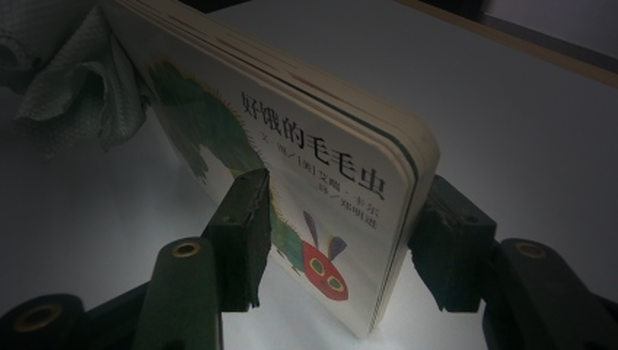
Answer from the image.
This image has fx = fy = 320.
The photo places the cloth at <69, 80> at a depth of 162 mm.
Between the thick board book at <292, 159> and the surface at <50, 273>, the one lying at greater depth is the surface at <50, 273>.
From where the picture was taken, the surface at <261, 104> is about 83 mm away.
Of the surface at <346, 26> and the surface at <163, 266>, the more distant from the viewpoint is the surface at <346, 26>.
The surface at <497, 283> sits 66 mm from the camera.
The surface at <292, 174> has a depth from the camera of 92 mm.
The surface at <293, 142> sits 81 mm from the camera.
